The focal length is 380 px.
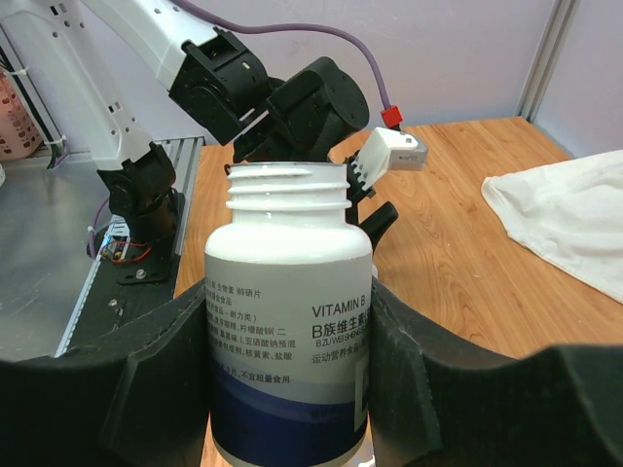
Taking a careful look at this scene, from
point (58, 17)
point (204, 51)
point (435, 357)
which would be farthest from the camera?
point (58, 17)

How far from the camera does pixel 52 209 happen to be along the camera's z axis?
65.9 centimetres

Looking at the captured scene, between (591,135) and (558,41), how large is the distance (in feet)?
0.68

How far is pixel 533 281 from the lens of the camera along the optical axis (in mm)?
501

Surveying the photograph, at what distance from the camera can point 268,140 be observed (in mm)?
353

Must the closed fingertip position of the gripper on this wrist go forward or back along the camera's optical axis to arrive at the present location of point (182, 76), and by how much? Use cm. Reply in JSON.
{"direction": "forward", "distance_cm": 18.4}

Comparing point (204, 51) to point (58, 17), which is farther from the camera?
point (58, 17)

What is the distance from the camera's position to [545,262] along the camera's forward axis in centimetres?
52.5

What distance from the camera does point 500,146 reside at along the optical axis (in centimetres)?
75.3

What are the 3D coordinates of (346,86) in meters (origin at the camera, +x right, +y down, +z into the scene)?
(0.032, -0.125, 0.324)

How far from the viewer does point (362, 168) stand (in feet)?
1.32

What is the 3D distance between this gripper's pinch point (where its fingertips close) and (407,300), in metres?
0.37

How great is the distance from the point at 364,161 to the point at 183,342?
337mm

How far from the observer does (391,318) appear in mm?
96

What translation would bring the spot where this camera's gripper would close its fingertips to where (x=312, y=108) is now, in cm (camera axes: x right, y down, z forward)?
(1.0, -12.1, 16.4)

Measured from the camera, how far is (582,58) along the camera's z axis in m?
0.70

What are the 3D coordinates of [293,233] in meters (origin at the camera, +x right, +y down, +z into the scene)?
(-0.004, 0.000, 0.095)

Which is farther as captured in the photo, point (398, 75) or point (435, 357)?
point (398, 75)

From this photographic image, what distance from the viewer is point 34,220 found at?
0.64 metres

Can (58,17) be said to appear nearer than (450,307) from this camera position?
Yes

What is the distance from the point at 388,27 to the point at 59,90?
0.57 metres

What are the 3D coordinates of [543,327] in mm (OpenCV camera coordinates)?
(282, 116, 450)

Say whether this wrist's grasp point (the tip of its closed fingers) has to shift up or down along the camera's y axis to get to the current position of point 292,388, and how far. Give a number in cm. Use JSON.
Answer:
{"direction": "down", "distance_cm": 2.0}

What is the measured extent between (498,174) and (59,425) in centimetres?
74.7

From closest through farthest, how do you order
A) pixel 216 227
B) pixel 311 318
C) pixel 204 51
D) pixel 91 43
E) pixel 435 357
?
pixel 435 357 < pixel 311 318 < pixel 204 51 < pixel 91 43 < pixel 216 227

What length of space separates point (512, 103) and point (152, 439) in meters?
0.98

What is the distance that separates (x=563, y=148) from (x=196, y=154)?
74.6 centimetres
